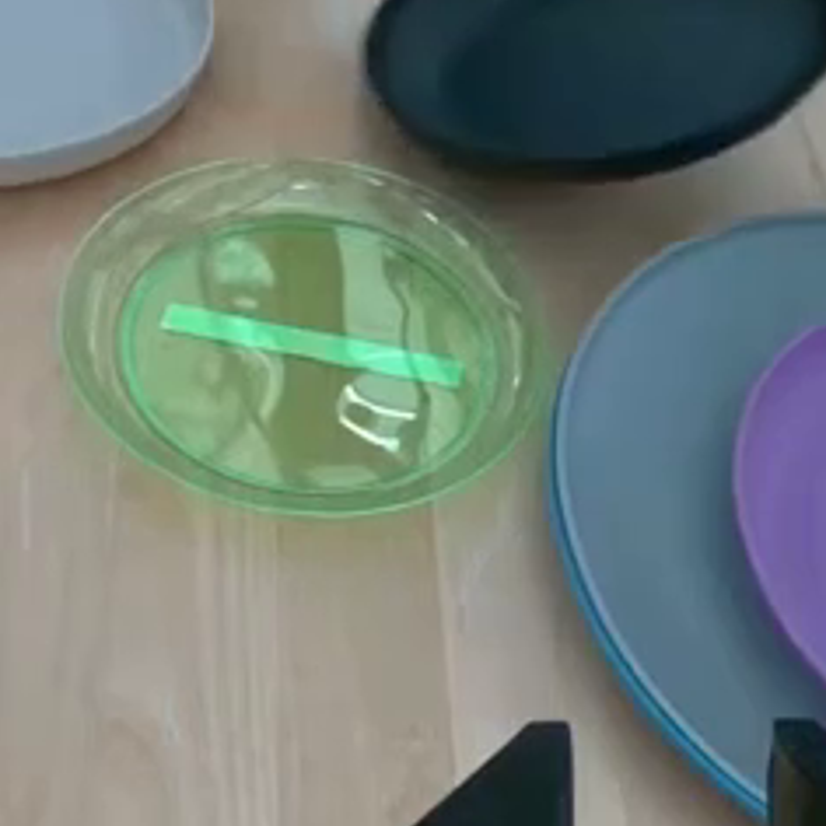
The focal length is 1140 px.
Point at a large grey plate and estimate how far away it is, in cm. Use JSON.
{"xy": [747, 285], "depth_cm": 42.3}
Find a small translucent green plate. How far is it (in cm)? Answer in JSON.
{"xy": [295, 316], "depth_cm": 38.3}
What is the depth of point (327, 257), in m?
0.401
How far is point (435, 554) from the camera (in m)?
0.346
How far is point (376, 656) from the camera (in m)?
0.324
